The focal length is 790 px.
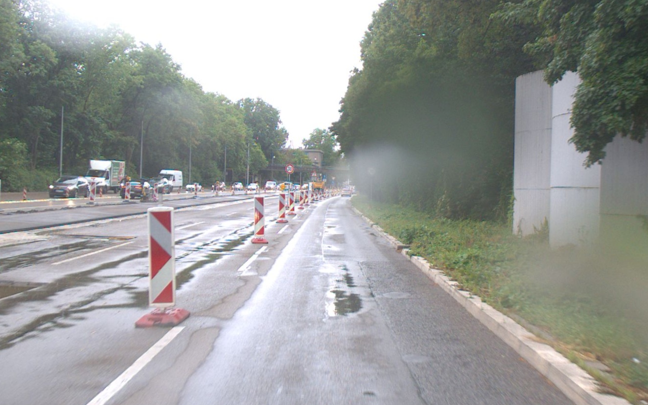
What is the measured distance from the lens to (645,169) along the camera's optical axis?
1428 cm

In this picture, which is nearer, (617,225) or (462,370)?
(462,370)

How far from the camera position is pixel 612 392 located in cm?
557

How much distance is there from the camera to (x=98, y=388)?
245 inches

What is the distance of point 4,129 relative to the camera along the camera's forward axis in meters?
64.1

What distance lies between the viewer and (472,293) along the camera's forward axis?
10.9m

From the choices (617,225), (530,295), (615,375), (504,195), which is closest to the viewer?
(615,375)

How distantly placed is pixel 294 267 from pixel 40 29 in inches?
2198

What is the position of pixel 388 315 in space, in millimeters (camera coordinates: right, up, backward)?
(807, -1345, -9901)

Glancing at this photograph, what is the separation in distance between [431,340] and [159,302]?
3.08m

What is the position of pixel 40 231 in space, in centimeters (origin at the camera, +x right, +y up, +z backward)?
(-865, -84, -2452)

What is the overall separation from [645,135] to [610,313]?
4754mm

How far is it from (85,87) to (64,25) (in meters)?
8.33

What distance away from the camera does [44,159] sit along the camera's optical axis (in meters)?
70.3

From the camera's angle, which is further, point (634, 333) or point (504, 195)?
point (504, 195)

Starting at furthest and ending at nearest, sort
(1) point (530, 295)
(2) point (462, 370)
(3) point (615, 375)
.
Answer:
(1) point (530, 295), (2) point (462, 370), (3) point (615, 375)

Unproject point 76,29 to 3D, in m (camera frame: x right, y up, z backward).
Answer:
(-20.29, 13.48, -65.38)

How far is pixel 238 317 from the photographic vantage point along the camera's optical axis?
958cm

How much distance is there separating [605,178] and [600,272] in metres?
3.11

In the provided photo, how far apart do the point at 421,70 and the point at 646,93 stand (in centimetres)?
2757

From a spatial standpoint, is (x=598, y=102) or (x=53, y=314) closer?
(x=53, y=314)

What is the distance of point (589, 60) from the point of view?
11.3m

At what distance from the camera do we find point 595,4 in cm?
1224
